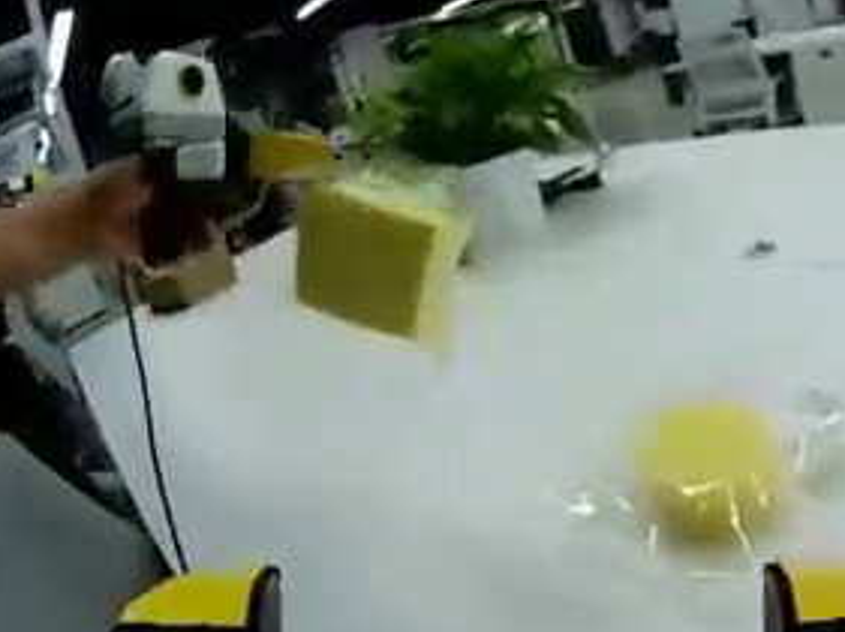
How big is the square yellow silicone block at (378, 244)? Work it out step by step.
Actual size ≈ 8.0 cm
Edges: (364, 329), (389, 184)
Size in pixels = √((389 − 364)² + (329 − 184)²) = 147 px
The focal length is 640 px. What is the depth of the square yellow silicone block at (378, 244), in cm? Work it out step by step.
Depth = focal length × actual size / size in pixels = 640 × 8.0 / 147 = 34.8 cm
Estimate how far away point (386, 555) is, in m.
0.376
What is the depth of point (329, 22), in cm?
491.1
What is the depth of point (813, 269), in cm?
55.2
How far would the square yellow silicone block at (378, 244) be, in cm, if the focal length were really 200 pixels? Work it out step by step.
Depth = focal length × actual size / size in pixels = 200 × 8.0 / 147 = 10.9 cm
